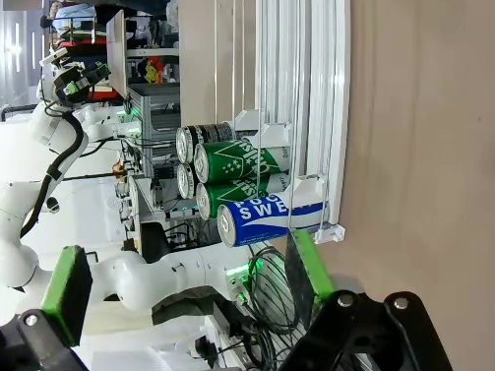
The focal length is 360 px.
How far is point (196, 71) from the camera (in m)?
0.88
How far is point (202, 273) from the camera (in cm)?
94.7
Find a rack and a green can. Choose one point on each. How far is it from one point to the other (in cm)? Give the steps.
Rack: at (283, 49), depth ≈ 49.1 cm
Green can: at (235, 158), depth ≈ 46.6 cm
Offset in the image plane ≈ 17.2 cm
Depth offset = 49.1 - 46.6 = 2.5 cm
Distance = √(offset in the image plane² + depth offset²) = √(17.2² + 2.5²) = 17.4 cm
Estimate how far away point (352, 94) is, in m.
0.38
